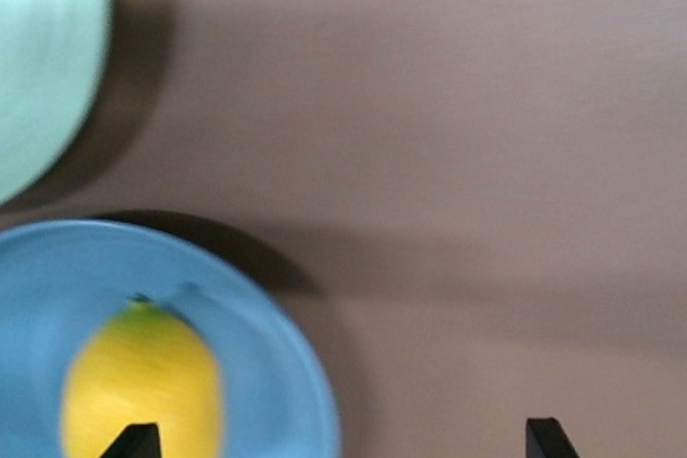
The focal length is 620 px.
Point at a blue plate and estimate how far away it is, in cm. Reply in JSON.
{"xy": [0, 324], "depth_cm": 28.2}
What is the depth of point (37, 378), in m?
0.294
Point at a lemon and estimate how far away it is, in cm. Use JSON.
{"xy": [146, 369], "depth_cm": 24.1}
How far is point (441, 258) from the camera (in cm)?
26.9
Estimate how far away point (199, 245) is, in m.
0.277
